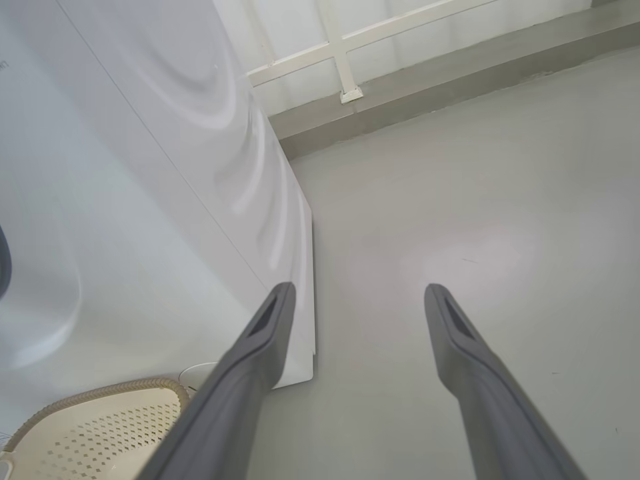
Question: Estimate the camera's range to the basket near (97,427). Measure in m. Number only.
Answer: 0.475

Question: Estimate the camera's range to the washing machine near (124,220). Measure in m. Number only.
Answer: 0.275

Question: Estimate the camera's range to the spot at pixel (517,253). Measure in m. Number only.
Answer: 0.526

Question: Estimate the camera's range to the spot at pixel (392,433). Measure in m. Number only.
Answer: 0.394

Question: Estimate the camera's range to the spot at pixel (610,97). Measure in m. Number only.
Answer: 0.755

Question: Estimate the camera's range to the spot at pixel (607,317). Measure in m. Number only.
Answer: 0.396

